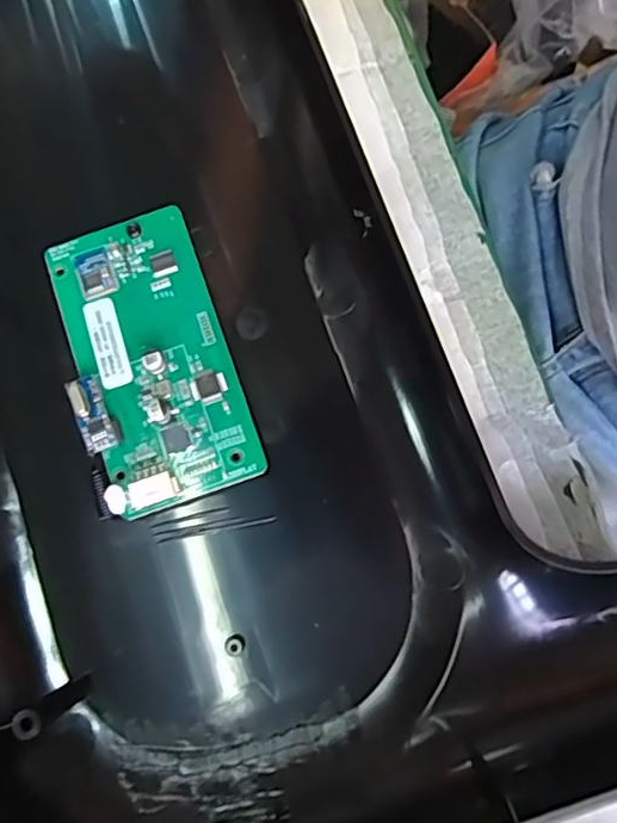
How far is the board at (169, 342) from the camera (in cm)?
21.7
